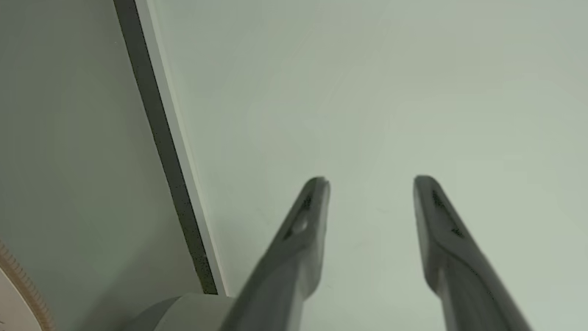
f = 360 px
**So how far away from us is the surface at (158, 44) in this picture (mm)? Format: JSON**
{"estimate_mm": 696}

**Taking 500 millimeters as the threshold, is the surface at (333, 266) beyond it from the camera? Format: JSON**
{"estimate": true}

**What is the range offset of the surface at (190, 262) behind the surface at (44, 26) (mm)? Format: JSON**
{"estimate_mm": 434}

